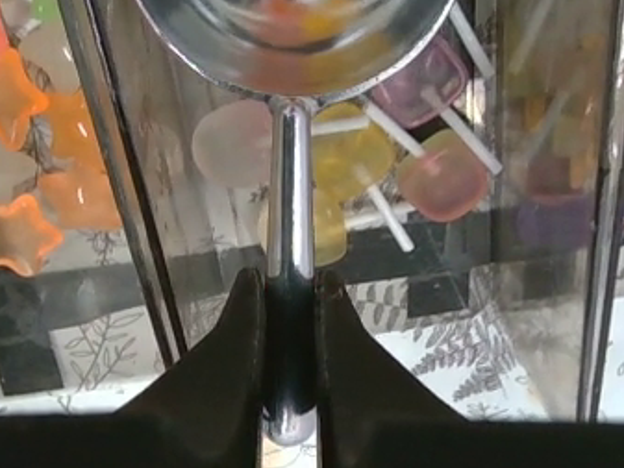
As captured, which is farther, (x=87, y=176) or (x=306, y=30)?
(x=87, y=176)

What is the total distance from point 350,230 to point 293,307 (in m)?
0.077

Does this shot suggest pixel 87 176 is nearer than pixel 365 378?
No

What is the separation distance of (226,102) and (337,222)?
1.79 inches

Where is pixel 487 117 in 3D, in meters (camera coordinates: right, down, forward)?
(0.044, -0.029, 0.181)

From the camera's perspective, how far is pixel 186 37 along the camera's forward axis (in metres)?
0.115

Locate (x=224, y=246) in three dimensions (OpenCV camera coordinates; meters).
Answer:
(-0.023, 0.003, 0.193)

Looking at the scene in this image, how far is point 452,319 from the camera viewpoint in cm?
21.5

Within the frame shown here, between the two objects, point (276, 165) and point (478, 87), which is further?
point (478, 87)

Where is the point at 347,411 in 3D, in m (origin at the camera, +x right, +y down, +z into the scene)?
(0.004, 0.019, 0.079)

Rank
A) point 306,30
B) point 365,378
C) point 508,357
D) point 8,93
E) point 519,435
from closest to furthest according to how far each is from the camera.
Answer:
point 519,435
point 365,378
point 306,30
point 8,93
point 508,357

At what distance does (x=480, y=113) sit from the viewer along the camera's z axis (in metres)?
0.180

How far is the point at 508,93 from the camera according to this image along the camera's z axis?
17.6 centimetres

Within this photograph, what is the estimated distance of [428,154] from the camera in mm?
185

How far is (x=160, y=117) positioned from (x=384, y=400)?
107 millimetres

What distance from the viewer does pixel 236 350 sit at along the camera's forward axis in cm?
9.9

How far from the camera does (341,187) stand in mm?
184

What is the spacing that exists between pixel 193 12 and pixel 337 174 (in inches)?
2.98

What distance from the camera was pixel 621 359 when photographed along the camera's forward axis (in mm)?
231

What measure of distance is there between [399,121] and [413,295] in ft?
0.180

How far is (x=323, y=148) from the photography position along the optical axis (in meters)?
0.177

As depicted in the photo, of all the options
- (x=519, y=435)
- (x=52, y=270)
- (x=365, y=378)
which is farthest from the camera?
(x=52, y=270)

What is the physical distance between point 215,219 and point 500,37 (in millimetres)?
83
